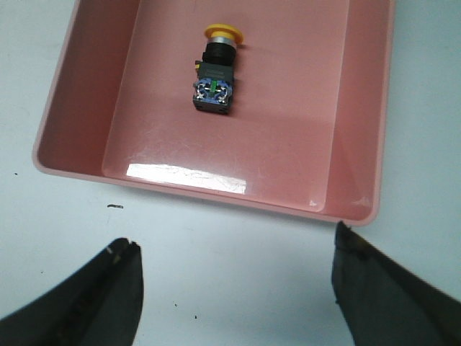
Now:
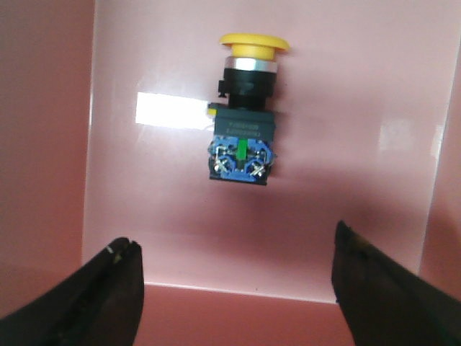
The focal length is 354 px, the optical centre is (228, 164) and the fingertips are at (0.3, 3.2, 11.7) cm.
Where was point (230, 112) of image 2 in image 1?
[208, 64]
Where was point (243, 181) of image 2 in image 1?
[212, 104]
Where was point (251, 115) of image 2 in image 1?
[220, 67]
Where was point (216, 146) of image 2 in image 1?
[198, 83]
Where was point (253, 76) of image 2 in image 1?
[223, 46]
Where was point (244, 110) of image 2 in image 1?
[216, 64]
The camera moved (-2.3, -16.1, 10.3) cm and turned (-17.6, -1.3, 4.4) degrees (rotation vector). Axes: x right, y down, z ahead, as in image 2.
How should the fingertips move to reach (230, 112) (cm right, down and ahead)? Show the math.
Match in image 1: (208, 64)
Lens distortion: small
With the camera's turn undone = (208, 64) rotated by (17.6, 1.3, -4.4) degrees = (200, -67)
Parallax in y = -67 - 112 = -179 px
Pixels from centre = -67 - 164 = -231 px
Depth = (focal length × move down - pixels from centre × move ahead) / parallax = (354 × (-16.1) - (-231) × 10.3) / (-179) = (-5699.4 - (-2379.3)) / (-179) = -3320.1 / (-179) = 18.5 cm
Right of the camera = (x - centre x) × depth / focal length = (230 - 228) × 18.5 / 354 = 0.1 cm
Down from the camera = (y - centre y) × depth / focal length = (112 - 164) × 18.5 / 354 = -2.7 cm
Offset = (right, down, depth) - fingertips = (0.1, -2.7, 18.5) - (0.3, 3.2, 11.7) = (-0.2, -5.9, 6.8) cm
Between the fingers? no
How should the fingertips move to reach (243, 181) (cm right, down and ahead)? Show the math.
Match in image 1: (212, 104)
Lens distortion: small
With the camera's turn undone = (212, 104) rotated by (17.6, 1.3, -4.4) degrees = (209, -17)
Parallax in y = -17 - 181 = -198 px
Pixels from centre = -17 - 164 = -181 px
Depth = (focal length × move down - pixels from centre × move ahead) / parallax = (354 × (-16.1) - (-181) × 10.3) / (-198) = (-5699.4 - (-1864.3)) / (-198) = -3835.1 / (-198) = 19.4 cm
Right of the camera = (x - centre x) × depth / focal length = (243 - 228) × 19.4 / 354 = 0.8 cm
Down from the camera = (y - centre y) × depth / focal length = (181 - 164) × 19.4 / 354 = 0.9 cm
Offset = (right, down, depth) - fingertips = (0.8, 0.9, 19.4) - (0.3, 3.2, 11.7) = (0.5, -2.3, 7.7) cm
Between the fingers? no
